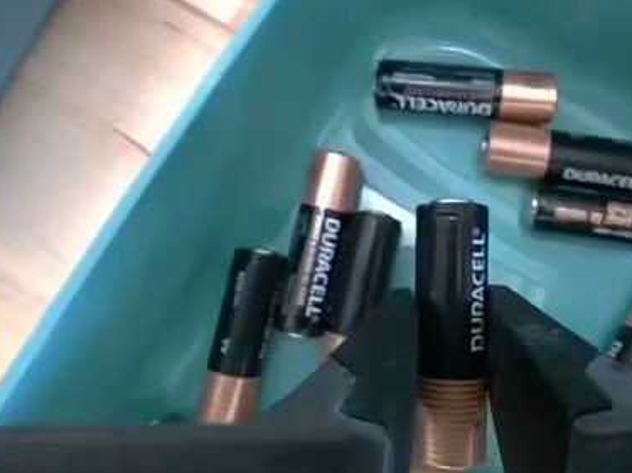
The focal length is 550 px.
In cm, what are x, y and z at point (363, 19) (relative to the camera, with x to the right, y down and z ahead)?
(1.3, -5.6, 14.1)

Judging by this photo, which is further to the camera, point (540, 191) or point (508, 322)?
point (540, 191)

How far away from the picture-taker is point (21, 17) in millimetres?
159

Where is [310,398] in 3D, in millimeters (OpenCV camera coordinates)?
(0, 19, 66)

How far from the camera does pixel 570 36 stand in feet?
0.42

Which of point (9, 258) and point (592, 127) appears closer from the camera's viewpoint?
point (592, 127)

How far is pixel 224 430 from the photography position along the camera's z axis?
3.9 cm

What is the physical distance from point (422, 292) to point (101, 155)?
113 mm

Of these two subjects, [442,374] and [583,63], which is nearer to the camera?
[442,374]

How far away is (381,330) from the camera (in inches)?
3.37

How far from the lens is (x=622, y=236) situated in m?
0.13

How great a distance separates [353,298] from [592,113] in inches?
3.16

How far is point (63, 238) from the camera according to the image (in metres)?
0.17

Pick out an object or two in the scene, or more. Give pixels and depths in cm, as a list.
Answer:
- copper-topped battery (450, 318): 9.4 cm
- green bin (182, 217): 13.0 cm

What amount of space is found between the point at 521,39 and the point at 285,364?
10.7 cm

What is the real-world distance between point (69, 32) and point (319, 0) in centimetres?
9.0

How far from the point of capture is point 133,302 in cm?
13.3

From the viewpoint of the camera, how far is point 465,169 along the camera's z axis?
0.15 meters
